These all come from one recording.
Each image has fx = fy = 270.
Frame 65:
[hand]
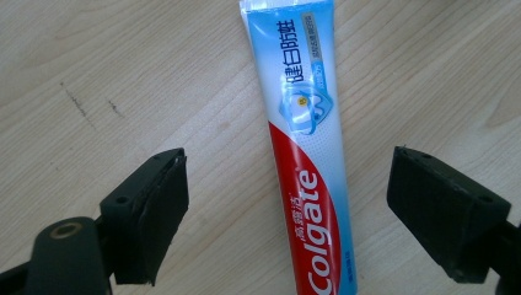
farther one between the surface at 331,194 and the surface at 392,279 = the surface at 392,279
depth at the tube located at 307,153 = 0.151 m
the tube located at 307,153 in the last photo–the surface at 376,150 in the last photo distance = 0.056 m
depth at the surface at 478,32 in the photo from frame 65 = 0.166 m
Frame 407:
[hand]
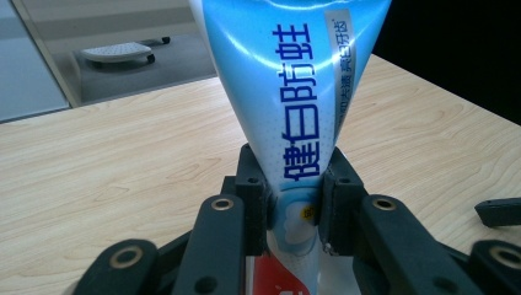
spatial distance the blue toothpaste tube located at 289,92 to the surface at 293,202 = 0.035 m
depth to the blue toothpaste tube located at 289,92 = 0.075 m
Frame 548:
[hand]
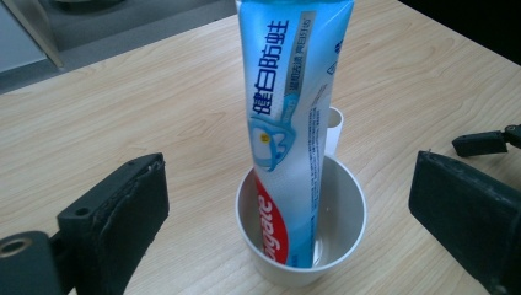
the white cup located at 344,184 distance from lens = 0.170 m
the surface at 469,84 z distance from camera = 0.340 m
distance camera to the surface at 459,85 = 0.340 m
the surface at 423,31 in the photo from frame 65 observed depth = 0.168 m
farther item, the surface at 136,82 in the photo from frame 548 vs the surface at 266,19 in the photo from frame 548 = the surface at 136,82 in the photo from frame 548
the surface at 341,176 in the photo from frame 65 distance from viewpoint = 0.154 m
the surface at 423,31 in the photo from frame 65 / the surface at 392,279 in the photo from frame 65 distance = 0.165 m
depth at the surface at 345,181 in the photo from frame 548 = 0.167 m
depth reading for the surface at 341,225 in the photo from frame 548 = 0.189 m
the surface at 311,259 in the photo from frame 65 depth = 0.150 m
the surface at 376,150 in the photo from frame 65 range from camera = 0.176 m
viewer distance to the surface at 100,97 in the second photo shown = 1.527 m
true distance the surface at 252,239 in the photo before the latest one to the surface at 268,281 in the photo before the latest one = 0.029 m
